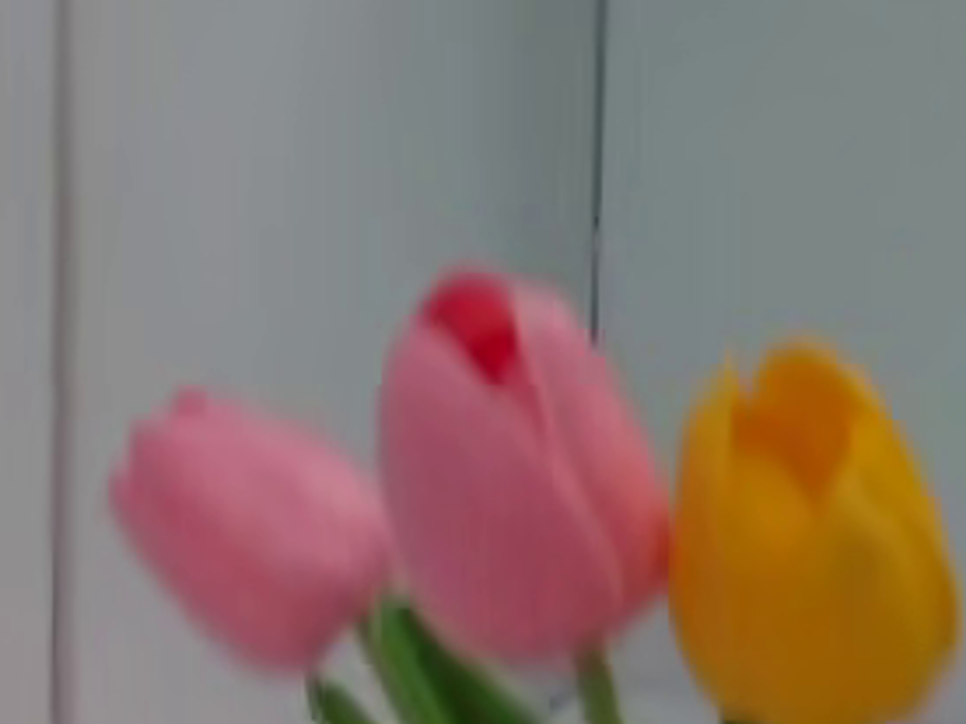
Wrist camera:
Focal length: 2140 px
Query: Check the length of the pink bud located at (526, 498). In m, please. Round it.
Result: Around 0.05 meters.
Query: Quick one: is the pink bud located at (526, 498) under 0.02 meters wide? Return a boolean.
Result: False
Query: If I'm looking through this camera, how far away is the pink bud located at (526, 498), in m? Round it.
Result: Around 0.24 meters.
